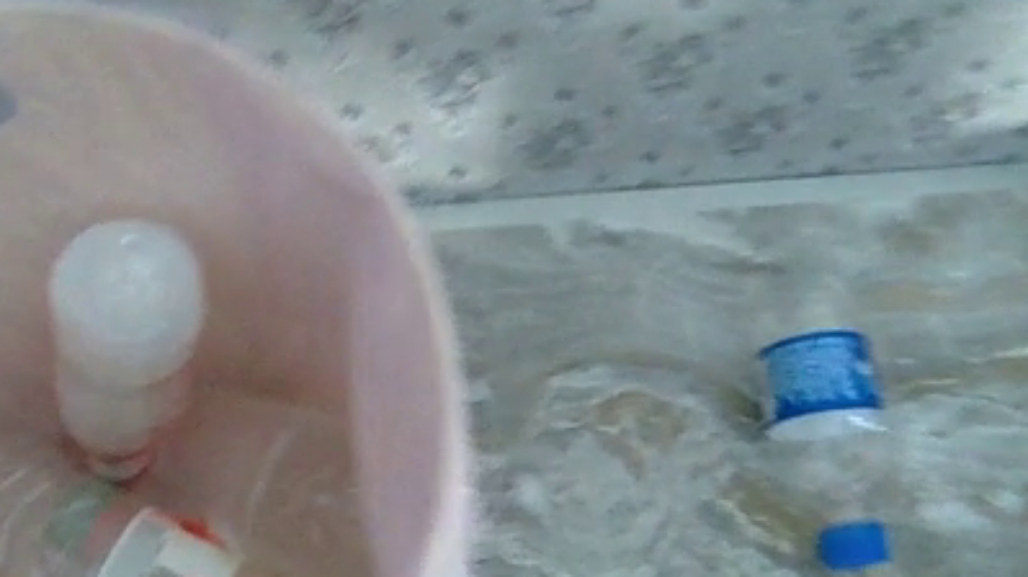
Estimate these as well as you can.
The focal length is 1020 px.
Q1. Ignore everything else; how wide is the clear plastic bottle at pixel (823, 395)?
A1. Looks like 58 mm.

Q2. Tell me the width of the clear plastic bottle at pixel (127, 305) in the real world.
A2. Looks like 48 mm.

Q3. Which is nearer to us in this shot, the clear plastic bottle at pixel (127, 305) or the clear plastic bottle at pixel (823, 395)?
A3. That would be the clear plastic bottle at pixel (127, 305).

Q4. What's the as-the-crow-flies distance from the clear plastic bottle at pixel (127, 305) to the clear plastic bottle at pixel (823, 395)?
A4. Straight line: 333 mm.

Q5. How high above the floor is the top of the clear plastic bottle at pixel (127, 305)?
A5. It reaches 215 mm.

